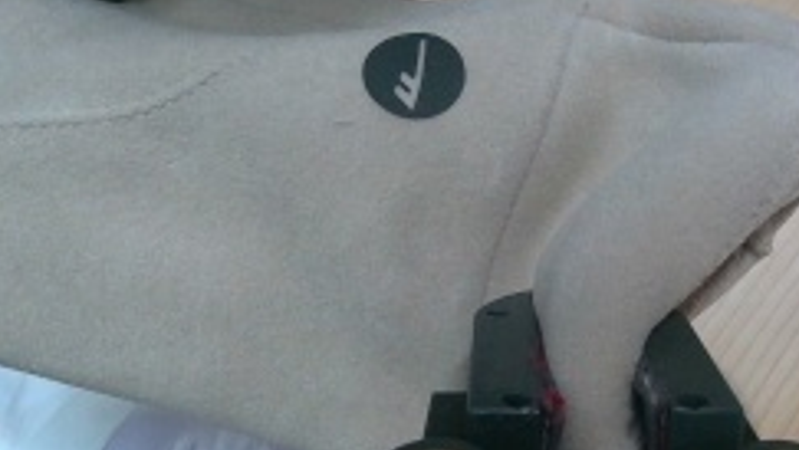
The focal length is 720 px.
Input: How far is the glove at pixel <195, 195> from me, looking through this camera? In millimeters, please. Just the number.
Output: 103
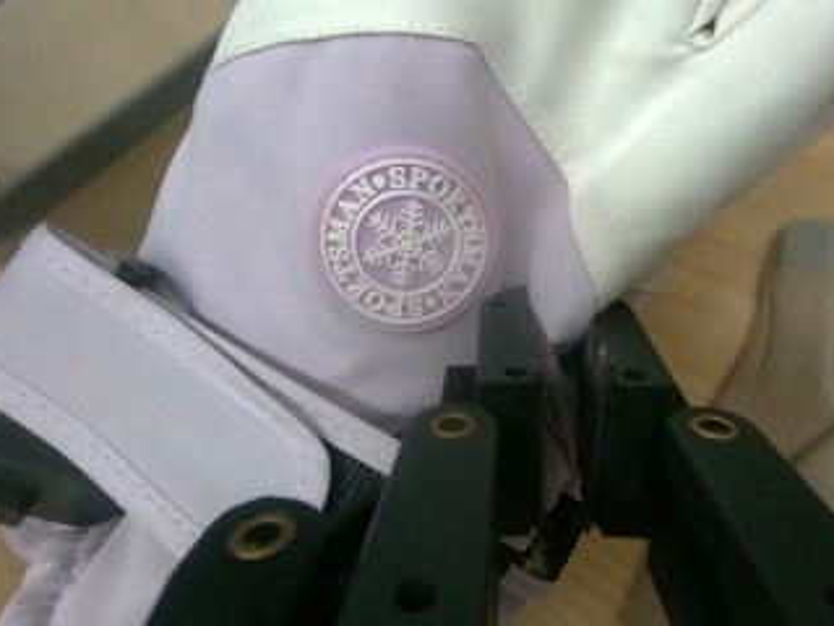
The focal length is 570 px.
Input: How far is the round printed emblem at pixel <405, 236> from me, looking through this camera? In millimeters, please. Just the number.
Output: 88
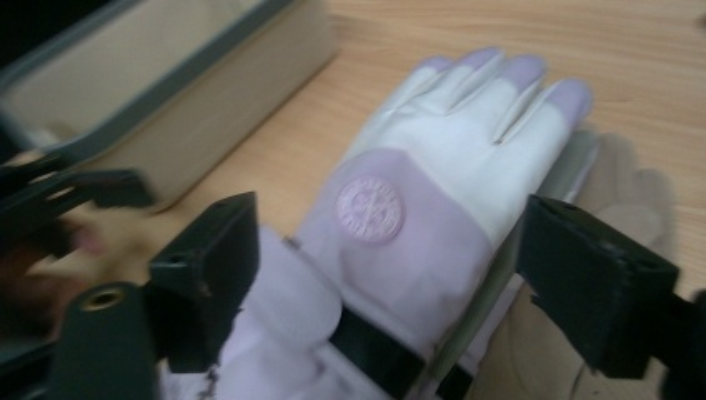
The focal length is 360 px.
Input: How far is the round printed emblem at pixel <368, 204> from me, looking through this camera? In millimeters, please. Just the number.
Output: 148
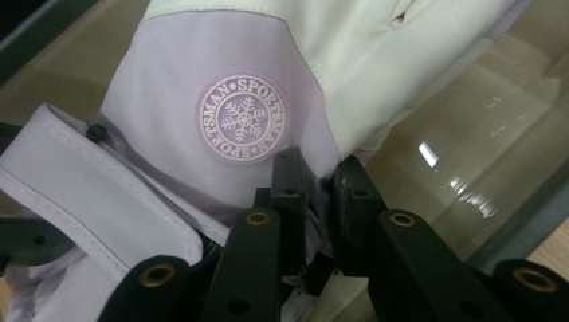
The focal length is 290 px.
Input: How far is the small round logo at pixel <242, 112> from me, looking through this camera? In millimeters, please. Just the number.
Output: 88
